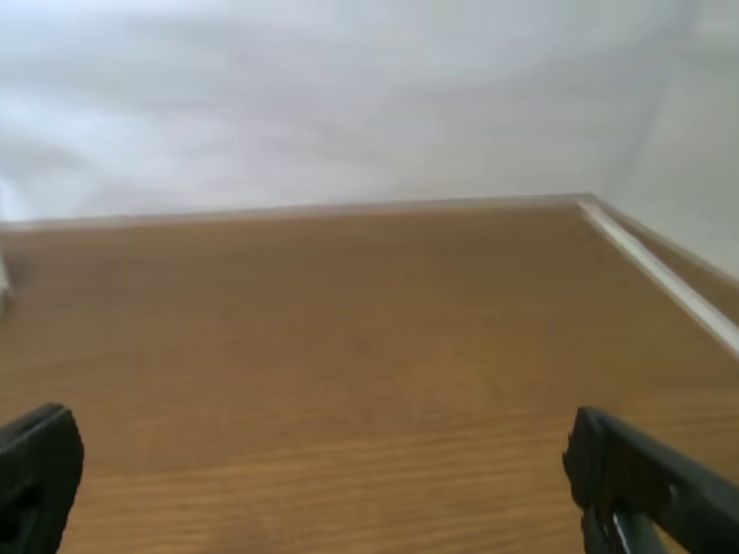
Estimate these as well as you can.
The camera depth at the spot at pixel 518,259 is 56 cm.
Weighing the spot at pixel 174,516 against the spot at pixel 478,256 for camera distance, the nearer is the spot at pixel 174,516.
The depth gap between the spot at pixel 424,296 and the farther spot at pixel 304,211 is 14 cm.
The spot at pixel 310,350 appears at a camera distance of 40 cm.
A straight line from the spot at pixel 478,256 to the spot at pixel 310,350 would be 24 cm long.
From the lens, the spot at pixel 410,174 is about 66 cm away.
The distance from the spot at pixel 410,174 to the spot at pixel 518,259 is 18 cm.
